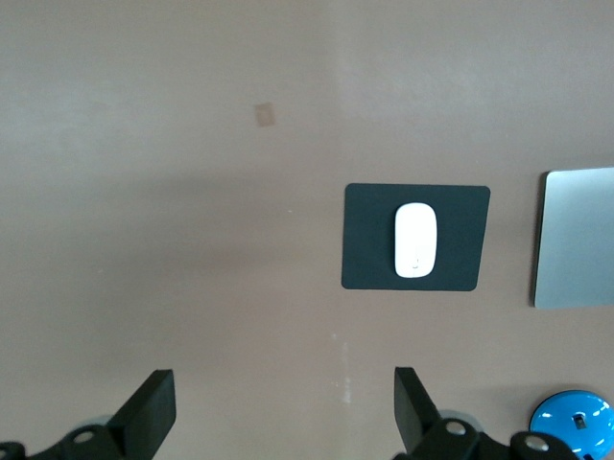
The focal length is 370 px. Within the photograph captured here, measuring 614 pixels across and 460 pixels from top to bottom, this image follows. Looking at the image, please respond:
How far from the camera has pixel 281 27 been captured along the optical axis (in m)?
0.471

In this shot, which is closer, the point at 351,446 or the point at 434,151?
the point at 434,151

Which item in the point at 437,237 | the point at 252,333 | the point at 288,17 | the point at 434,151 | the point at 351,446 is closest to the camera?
the point at 288,17

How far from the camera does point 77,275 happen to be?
572 millimetres

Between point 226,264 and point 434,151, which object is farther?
point 226,264

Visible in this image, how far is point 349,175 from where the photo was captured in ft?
1.720

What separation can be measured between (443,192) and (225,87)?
1.094ft

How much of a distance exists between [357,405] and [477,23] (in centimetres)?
59.6

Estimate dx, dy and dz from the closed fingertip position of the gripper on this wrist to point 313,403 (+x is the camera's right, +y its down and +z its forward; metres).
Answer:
(0.016, 0.226, 0.465)

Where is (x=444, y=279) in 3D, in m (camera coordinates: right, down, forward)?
(0.205, 0.069, 0.566)

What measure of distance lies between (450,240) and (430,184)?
0.297ft

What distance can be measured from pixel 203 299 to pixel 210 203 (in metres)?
0.154

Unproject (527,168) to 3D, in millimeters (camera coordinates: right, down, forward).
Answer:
(304, -93, 517)

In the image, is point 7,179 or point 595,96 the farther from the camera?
point 7,179

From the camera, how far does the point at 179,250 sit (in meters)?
0.558

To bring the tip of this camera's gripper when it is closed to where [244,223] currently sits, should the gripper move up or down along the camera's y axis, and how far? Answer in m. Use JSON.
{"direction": "up", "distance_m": 0.077}

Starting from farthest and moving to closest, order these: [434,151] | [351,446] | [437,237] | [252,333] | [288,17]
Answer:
[351,446], [252,333], [437,237], [434,151], [288,17]

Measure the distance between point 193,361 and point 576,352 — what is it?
0.623 meters

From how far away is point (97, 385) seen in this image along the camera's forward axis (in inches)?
24.67

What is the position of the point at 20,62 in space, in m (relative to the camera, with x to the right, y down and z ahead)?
(-0.382, -0.226, 0.487)

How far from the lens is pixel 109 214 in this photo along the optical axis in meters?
0.544

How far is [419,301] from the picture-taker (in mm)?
577

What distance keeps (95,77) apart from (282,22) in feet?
0.849

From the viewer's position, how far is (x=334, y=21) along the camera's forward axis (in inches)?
18.42

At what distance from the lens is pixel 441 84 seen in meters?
0.488

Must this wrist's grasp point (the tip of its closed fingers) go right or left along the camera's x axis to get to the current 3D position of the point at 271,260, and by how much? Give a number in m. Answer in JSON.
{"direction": "left", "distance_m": 0.047}

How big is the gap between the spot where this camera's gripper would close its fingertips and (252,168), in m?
0.397
